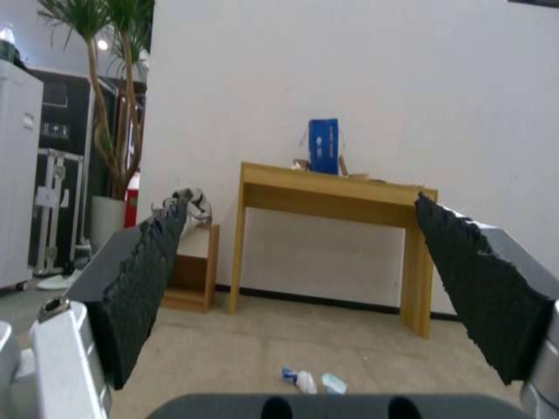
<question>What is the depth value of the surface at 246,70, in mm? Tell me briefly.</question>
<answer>The surface at 246,70 sits 2381 millimeters from the camera.</answer>
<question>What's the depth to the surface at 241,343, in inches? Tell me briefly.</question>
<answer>In camera coordinates, the surface at 241,343 has a depth of 59.5 inches.</answer>
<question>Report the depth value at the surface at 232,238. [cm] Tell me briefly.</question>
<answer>The camera is separated from the surface at 232,238 by 234.4 centimeters.</answer>
